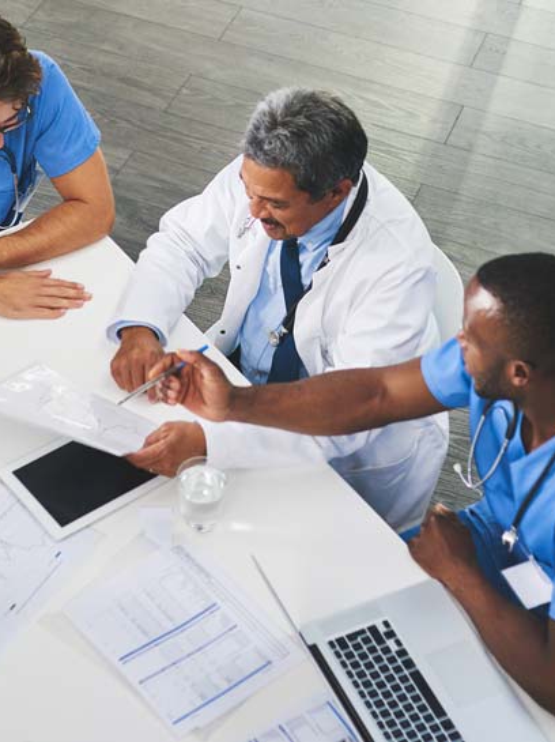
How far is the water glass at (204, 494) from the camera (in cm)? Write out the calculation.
Endpoints: (200, 457), (200, 532)
Actual size ≈ 12.4 cm
Size in pixels = 532 - 457 = 75 px
Focal length ≈ 1040 px
Depth = focal length × actual size / size in pixels = 1040 × 12.4 / 75 = 171.9 cm
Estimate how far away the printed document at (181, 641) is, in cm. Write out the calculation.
Endpoints: (123, 569), (244, 700)
Actual size ≈ 27.5 cm
Size in pixels = √((244 - 123)² + (700 - 569)²) = 178 px
Depth = focal length × actual size / size in pixels = 1040 × 27.5 / 178 = 160.7 cm
